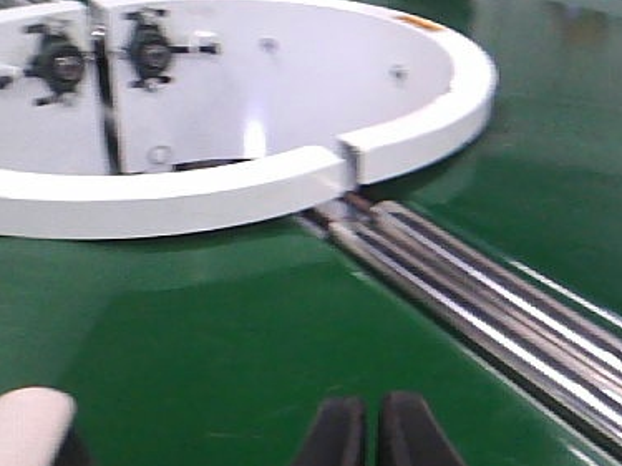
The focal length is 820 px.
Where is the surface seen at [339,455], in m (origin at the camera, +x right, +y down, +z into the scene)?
(0.003, 0.027, 0.100)

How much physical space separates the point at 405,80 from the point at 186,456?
68.5 centimetres

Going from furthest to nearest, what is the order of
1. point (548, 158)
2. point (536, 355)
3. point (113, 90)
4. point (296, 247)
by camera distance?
point (113, 90), point (548, 158), point (296, 247), point (536, 355)

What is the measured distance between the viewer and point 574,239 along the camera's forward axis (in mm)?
622

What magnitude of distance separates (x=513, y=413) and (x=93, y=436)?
222 millimetres

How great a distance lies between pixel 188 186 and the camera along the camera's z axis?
60.3 cm

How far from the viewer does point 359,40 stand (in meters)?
1.052

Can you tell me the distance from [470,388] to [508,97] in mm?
521

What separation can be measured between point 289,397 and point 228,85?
74.3cm

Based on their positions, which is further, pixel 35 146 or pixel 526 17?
pixel 526 17

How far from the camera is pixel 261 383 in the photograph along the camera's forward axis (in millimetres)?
468

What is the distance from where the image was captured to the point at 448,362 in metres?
0.482

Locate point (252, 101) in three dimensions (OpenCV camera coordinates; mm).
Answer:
(-79, -180, 1143)

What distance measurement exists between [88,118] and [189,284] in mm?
589

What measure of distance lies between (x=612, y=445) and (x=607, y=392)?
0.144ft

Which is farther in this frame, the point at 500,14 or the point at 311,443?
the point at 500,14

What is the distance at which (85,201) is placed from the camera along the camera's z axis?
587 millimetres

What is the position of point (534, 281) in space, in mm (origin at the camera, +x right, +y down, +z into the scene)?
(158, 34, 572)

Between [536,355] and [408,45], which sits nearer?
[536,355]

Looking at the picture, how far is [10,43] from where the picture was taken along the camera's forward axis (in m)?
0.981

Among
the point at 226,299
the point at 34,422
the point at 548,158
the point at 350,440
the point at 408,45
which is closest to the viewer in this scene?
the point at 350,440

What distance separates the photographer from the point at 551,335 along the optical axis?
1.684 ft

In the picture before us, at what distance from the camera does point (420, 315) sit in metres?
0.526
